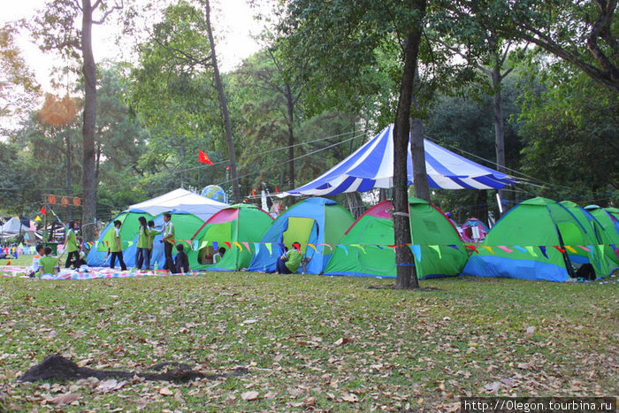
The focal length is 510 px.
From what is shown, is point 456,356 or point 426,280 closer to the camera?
point 456,356

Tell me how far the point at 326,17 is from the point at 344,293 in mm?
5197

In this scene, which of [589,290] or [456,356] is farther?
[589,290]

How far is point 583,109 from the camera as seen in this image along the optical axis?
16.6 meters

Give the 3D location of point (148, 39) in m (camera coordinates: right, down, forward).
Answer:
(-6.47, -6.70, 20.30)

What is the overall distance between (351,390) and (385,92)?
2368cm

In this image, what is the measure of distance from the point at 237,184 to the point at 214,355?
17369mm

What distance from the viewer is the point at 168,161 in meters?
52.1

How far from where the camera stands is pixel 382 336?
6.29 m

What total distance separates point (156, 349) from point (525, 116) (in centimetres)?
1656

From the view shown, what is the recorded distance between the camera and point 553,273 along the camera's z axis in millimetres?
12500

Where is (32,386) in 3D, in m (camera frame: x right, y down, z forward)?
(-2.35, 1.52, 4.29)

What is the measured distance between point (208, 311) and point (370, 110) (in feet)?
77.8

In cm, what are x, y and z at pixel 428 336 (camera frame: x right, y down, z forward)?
(148, 162, 630)

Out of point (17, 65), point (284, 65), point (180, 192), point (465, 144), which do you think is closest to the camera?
point (284, 65)

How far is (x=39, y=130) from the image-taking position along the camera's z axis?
1582 inches

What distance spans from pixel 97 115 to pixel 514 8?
38470 mm

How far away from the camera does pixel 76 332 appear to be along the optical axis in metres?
6.16

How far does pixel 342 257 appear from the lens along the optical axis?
46.9ft

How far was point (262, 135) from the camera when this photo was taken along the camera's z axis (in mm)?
29594

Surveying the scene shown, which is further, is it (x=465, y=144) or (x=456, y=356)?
(x=465, y=144)

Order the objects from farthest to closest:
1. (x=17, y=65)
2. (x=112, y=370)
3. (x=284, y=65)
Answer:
1. (x=17, y=65)
2. (x=284, y=65)
3. (x=112, y=370)

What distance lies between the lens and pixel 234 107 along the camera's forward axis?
85.4 ft
